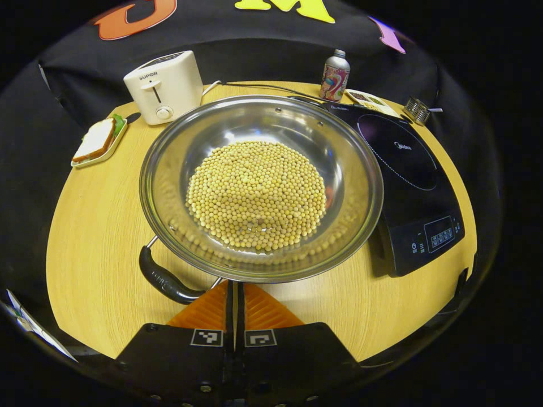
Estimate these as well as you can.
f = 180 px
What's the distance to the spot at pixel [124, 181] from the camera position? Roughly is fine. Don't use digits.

twenty-two centimetres

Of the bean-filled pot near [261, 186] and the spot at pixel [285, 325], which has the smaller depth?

the spot at pixel [285, 325]

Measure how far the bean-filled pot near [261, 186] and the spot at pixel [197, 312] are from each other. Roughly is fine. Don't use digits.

eighteen centimetres

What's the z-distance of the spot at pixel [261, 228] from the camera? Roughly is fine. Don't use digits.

twenty centimetres

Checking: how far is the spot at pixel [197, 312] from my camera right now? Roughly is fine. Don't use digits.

eight centimetres

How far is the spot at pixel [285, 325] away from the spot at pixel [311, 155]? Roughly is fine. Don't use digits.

twenty-five centimetres

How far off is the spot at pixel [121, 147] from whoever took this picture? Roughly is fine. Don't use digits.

twenty-six centimetres

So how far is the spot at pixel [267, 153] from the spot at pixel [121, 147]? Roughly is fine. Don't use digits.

thirty centimetres

